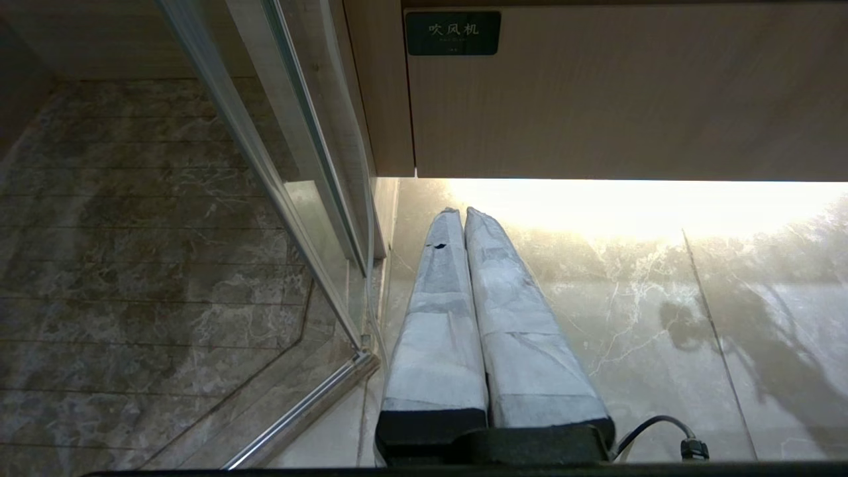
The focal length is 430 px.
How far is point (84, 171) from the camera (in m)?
0.86
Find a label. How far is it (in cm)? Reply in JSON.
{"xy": [452, 33], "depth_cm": 43.2}
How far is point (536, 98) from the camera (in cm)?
49.9
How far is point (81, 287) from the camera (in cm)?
72.1
